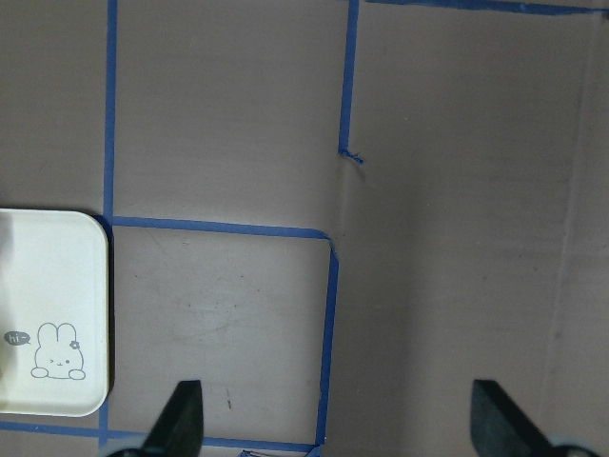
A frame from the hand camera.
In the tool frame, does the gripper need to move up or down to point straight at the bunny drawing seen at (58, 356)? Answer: down
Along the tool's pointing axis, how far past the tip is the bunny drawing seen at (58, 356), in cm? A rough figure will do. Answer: 30cm
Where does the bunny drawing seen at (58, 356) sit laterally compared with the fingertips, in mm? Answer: 284mm to the left
